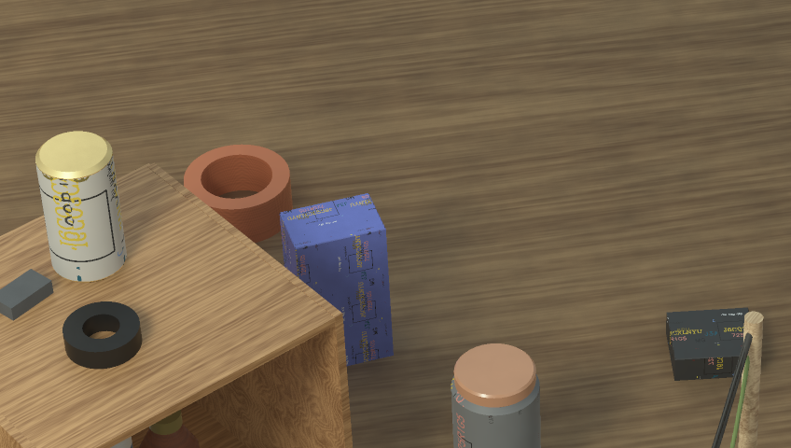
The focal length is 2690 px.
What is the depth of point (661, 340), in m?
2.68
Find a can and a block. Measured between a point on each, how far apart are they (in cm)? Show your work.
Can: pixel (81, 206), depth ≈ 229.5 cm
Block: pixel (24, 294), depth ≈ 232.2 cm
Gap in the image plane ≈ 9.2 cm
Depth gap = 232.2 - 229.5 = 2.7 cm
Straight-line distance = √(gap in the image plane² + depth gap²) = √(9.2² + 2.7²) = 9.6 cm
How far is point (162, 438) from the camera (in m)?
2.40
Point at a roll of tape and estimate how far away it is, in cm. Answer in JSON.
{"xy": [243, 175], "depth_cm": 288.6}
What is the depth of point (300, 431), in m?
2.46
